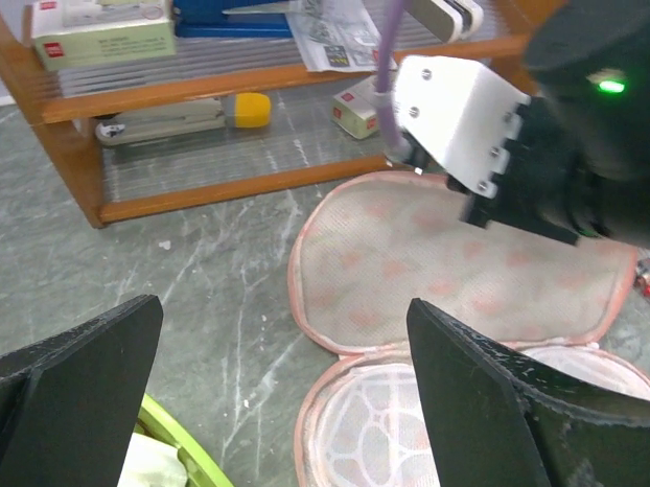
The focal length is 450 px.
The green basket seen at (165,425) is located 209 millimeters from the end effector's fingertips.
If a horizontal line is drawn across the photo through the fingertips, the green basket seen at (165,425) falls below it.
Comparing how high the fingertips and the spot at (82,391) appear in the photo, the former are higher.
